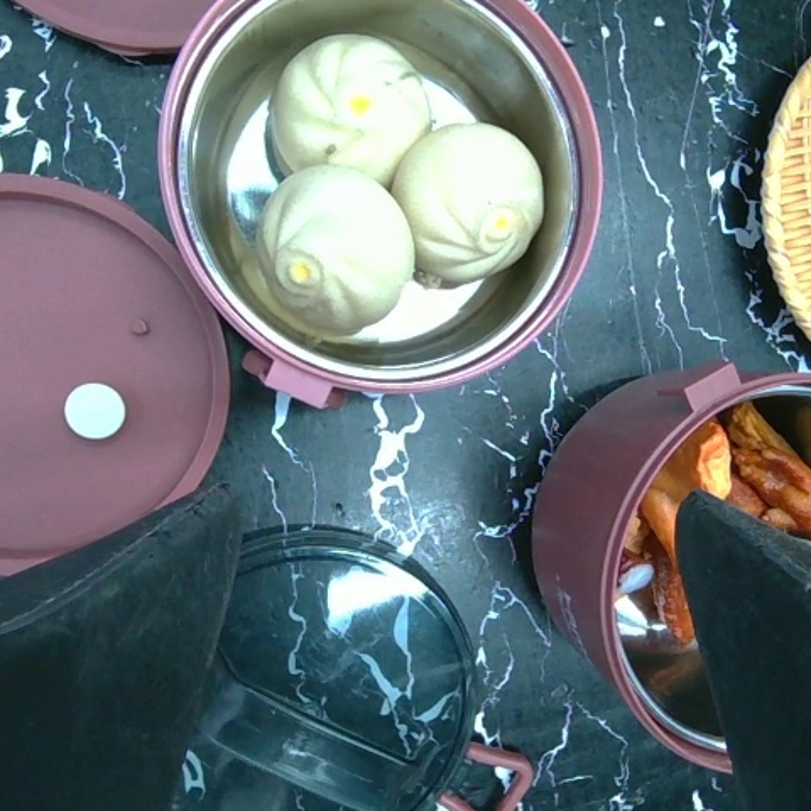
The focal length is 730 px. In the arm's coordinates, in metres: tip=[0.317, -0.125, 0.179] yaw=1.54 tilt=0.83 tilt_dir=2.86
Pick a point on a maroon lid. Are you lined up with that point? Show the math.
Maroon lid: at (134, 38)
Spot straight below the gripper: (356, 425)
Error right in the picture ≈ -0.080 m
Error up in the picture ≈ 0.145 m
Picture right, in the arm's axes = (cos(yaw), sin(yaw)) = (cos(1.54), sin(1.54)) = (0.031, 1.000)
Picture up, in the arm's axes = (-sin(yaw), cos(yaw)) = (-1.000, 0.031)
Move = error right × picture right + error up × picture up = -0.080 × (0.031, 1.000) + 0.145 × (-1.000, 0.031) = (-0.147, -0.076) m
Target = tip + move = (0.317, -0.125) + (-0.147, -0.076) = (0.170, -0.201) m
Distance to move = √((-0.147)² + (-0.076)²) = 0.165 m
Lined up (within 0.02 m)? 0.165 ≥ 0.02, so no
